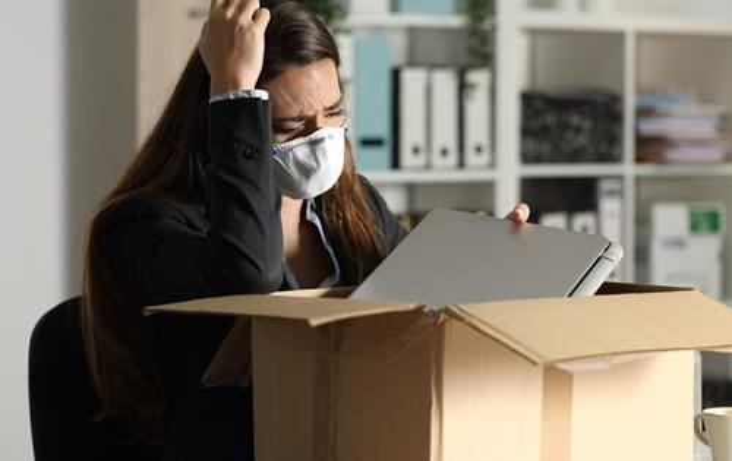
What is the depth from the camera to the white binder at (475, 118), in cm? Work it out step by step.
Opposite edges: (476, 68), (478, 167)
Actual span across the view ~ 28.4 cm
Span in pixels = sqrt((478 - 476)**2 + (167 - 68)**2) = 99 px
Focal length ~ 2080 px
Distance = focal length * actual span / span in pixels = 2080 * 28.4 / 99 = 596.7 cm
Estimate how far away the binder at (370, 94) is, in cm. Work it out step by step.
Opposite edges: (372, 34), (372, 170)
Actual span across the view ~ 37.2 cm
Span in pixels = 170 - 34 = 136 px
Distance = focal length * actual span / span in pixels = 2080 * 37.2 / 136 = 568.9 cm
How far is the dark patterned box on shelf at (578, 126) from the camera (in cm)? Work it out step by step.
Opposite edges: (521, 126), (622, 126)
Actual span across the view ~ 30.7 cm
Span in pixels = 622 - 521 = 101 px
Distance = focal length * actual span / span in pixels = 2080 * 30.7 / 101 = 632.2 cm
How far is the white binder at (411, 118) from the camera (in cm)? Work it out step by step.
Opposite edges: (412, 67), (412, 169)
Actual span across the view ~ 28.6 cm
Span in pixels = 169 - 67 = 102 px
Distance = focal length * actual span / span in pixels = 2080 * 28.6 / 102 = 583.2 cm
